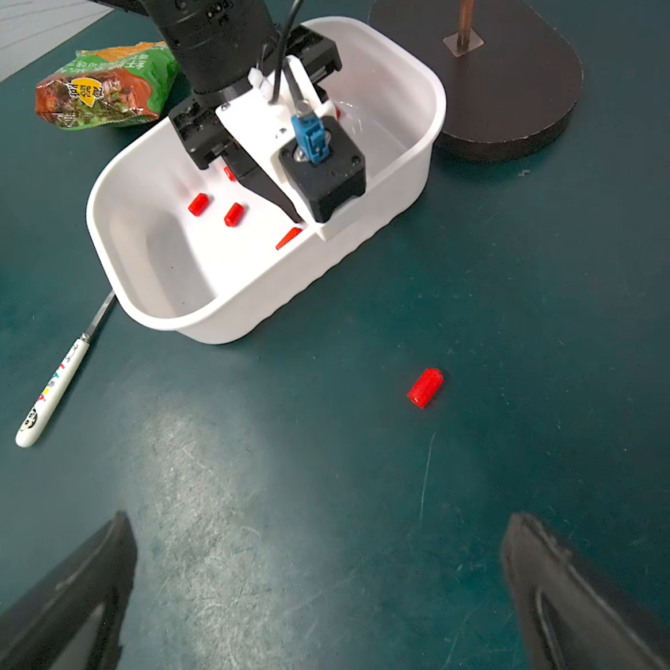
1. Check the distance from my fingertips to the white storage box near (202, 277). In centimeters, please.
26.0
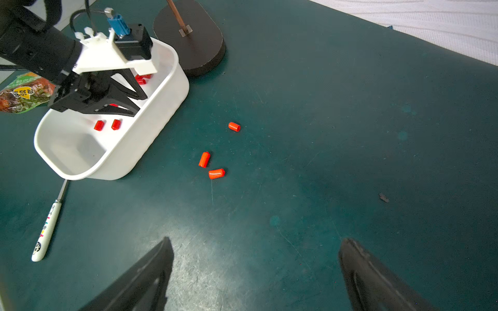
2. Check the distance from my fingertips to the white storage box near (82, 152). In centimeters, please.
39.4
